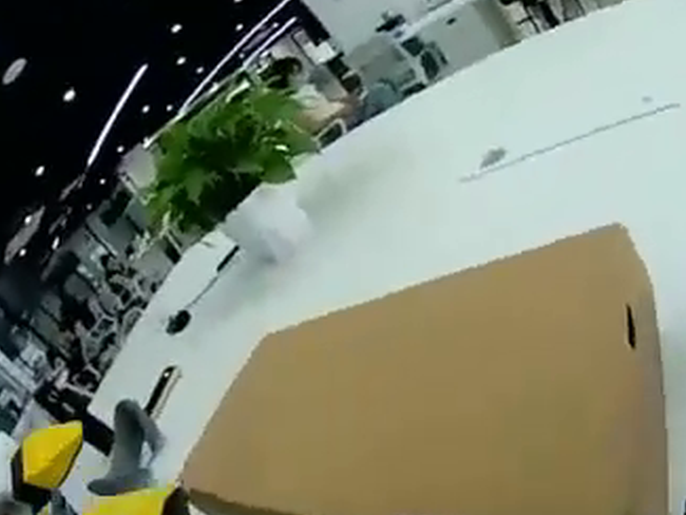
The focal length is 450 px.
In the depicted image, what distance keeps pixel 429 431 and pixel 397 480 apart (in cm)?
2.4

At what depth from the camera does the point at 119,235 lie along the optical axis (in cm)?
627.9

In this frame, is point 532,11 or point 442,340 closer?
point 442,340

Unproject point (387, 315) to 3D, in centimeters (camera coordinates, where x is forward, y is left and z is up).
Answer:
(26.5, -2.7, -3.5)

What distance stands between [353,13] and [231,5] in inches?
68.23

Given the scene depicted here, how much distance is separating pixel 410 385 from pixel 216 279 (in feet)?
3.142

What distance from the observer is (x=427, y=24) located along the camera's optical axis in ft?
9.535

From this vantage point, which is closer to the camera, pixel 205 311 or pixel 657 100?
pixel 657 100

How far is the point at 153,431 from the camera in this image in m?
0.637

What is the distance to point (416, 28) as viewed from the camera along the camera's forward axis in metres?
2.972

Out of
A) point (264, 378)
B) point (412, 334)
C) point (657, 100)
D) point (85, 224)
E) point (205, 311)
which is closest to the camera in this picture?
point (412, 334)

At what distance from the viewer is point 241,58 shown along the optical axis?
6.127 m

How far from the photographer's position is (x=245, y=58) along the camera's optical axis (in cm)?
611.2

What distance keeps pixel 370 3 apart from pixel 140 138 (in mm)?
4057

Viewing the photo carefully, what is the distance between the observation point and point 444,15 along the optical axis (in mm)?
2808

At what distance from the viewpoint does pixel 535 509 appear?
4.34 inches

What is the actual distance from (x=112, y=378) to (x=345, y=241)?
1115 mm

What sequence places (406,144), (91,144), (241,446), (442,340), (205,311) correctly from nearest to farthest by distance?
1. (442,340)
2. (241,446)
3. (406,144)
4. (205,311)
5. (91,144)

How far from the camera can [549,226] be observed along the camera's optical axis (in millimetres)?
369

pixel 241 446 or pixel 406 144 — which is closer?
pixel 241 446

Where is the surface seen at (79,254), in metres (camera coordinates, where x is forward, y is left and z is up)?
(5.815, 3.966, 0.146)

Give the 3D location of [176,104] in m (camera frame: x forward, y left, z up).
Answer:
(6.438, 2.698, 2.430)

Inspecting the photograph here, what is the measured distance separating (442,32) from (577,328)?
3.267 metres
